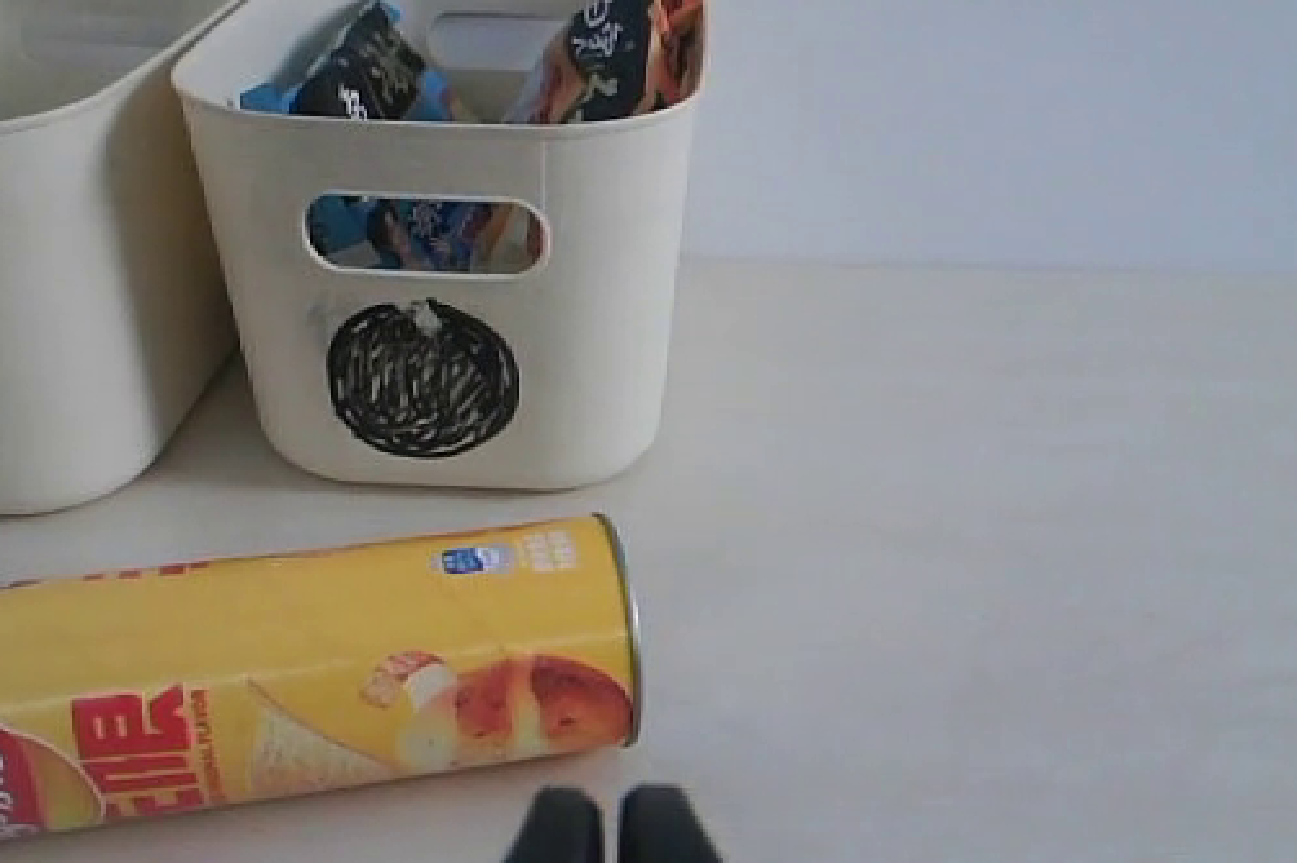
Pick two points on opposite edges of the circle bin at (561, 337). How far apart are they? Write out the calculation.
Physical span: about 15.7 cm
Opposite edges: (215, 229), (680, 229)
Span in the image = 680 - 215 = 465 px
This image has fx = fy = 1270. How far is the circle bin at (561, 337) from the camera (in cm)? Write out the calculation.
Distance = focal length * physical span / span in the image = 1270 * 15.7 / 465 = 42.9 cm
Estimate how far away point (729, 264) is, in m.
0.658
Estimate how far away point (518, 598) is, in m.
0.333
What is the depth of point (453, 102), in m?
0.591
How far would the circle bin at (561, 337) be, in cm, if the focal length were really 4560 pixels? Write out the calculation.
Distance = focal length * physical span / span in the image = 4560 * 15.7 / 465 = 154.0 cm
